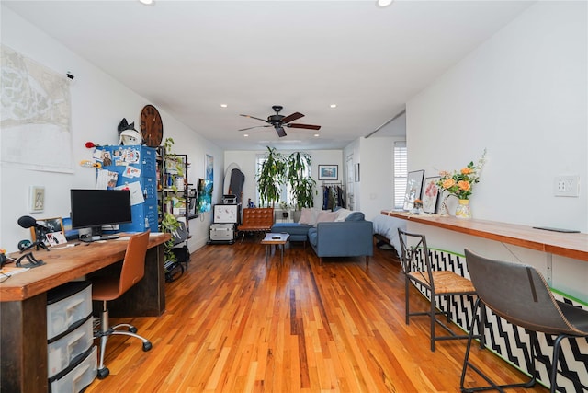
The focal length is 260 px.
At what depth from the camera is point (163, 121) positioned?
13.4 feet

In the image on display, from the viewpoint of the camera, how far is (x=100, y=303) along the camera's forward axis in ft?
7.80

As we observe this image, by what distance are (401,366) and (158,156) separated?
3471 mm

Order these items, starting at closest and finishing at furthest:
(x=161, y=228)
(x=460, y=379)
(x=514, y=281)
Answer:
(x=514, y=281) → (x=460, y=379) → (x=161, y=228)

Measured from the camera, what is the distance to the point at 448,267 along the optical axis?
248 centimetres

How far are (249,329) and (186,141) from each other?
3.84m

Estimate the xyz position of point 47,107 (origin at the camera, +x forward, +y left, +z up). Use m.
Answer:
(2.12, 2.01, 0.72)

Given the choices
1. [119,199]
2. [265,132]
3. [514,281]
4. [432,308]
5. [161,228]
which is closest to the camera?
[514,281]

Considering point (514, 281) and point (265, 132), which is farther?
point (265, 132)

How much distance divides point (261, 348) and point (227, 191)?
5903mm

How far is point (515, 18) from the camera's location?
1.94m

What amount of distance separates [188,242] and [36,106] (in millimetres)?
3512

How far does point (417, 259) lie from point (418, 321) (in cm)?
87

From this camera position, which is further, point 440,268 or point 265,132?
point 265,132

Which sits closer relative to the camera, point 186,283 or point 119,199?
point 119,199

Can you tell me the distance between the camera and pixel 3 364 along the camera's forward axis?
1.28 meters

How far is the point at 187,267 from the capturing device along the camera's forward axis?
4270mm

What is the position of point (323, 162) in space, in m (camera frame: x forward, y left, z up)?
(7.87, -0.90, 1.02)

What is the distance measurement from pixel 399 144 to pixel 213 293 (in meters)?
5.02

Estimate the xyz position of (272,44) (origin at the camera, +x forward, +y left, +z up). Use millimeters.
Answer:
(2256, 187, 1310)

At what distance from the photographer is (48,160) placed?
213 cm

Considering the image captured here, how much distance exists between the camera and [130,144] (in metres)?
3.04

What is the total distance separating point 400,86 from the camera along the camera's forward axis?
10.5ft
